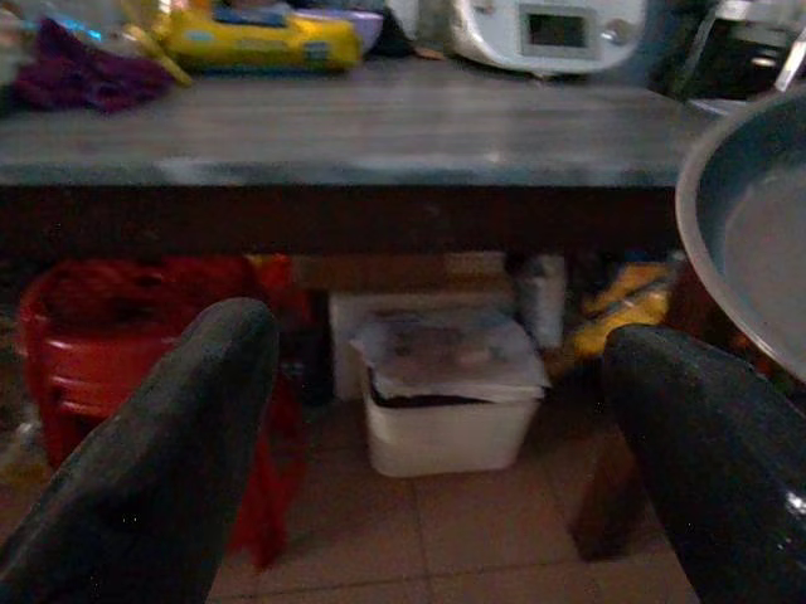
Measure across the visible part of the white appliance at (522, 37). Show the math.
Real size: about 27.9 cm
Edge pixels: (452, 37), (640, 37)
Size in pixels = 640 - 452 = 188 px
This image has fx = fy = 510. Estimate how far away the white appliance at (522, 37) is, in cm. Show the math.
Depth = focal length * real size / size in pixels = 510 * 27.9 / 188 = 75.7 cm
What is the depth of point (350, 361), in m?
1.046
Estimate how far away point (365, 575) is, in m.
0.843
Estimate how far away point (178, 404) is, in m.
0.067
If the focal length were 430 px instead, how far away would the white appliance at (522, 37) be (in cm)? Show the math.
Depth = focal length * real size / size in pixels = 430 * 27.9 / 188 = 63.8 cm
